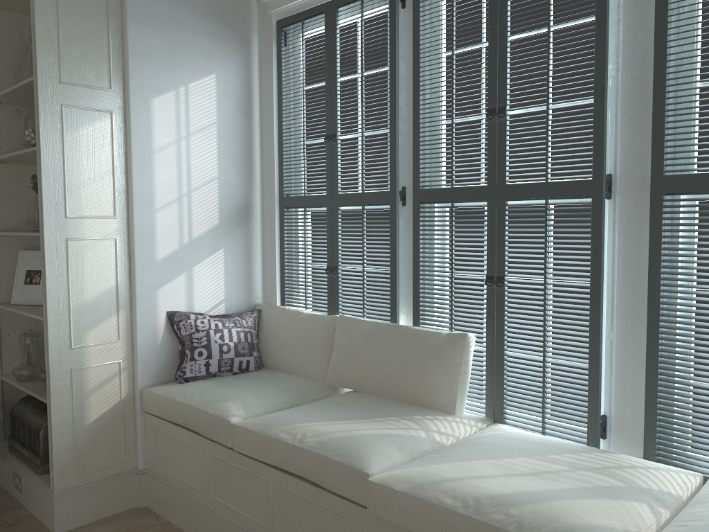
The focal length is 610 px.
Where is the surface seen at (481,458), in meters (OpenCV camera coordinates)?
(0.42, 0.64, 2.05)

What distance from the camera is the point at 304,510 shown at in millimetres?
2252

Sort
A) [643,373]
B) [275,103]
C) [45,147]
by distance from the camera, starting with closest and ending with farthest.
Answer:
[643,373], [45,147], [275,103]

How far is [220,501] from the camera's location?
2635 mm

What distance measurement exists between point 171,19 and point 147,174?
2.63ft

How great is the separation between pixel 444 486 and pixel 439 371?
0.74m

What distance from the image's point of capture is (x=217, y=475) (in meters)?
2.65

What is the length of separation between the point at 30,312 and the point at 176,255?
78cm

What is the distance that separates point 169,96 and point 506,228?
72.1 inches

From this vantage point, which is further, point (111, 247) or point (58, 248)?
point (111, 247)

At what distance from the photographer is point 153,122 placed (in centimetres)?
307

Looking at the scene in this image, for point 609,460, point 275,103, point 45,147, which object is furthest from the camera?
point 275,103

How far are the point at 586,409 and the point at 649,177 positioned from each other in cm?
86

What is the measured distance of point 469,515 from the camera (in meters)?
1.71

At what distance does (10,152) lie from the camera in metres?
3.49

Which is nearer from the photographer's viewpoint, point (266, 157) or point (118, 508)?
point (118, 508)

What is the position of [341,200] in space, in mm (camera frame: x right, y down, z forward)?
(-64, -329, 3086)

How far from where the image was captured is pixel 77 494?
2906mm

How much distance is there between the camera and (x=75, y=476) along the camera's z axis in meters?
2.90

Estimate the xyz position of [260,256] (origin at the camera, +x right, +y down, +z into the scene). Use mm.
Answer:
(-547, -54, 3577)

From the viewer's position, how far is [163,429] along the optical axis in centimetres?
296

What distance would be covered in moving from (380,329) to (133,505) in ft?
5.13
